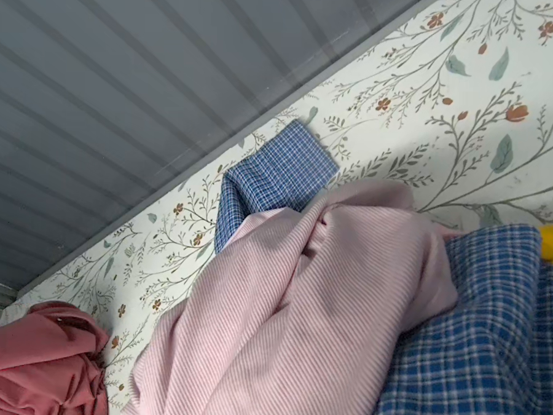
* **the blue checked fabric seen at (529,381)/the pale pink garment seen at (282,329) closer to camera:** blue checked fabric
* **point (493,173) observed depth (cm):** 31.1
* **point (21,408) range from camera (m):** 0.446
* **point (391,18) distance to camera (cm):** 49.3
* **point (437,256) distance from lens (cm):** 16.8
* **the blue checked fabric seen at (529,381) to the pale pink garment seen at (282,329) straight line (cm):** 10.4
